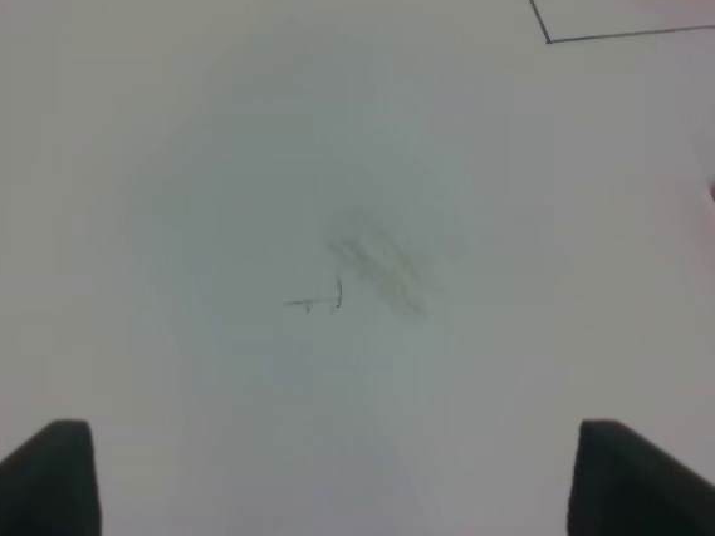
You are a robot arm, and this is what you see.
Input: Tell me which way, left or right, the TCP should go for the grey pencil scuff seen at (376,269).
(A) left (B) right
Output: (B)
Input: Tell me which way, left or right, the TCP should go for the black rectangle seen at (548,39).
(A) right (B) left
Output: (A)
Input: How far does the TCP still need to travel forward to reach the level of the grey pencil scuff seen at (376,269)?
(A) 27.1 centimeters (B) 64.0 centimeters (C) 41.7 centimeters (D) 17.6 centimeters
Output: (A)
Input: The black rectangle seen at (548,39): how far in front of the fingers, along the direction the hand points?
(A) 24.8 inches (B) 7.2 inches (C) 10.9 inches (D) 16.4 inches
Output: (D)
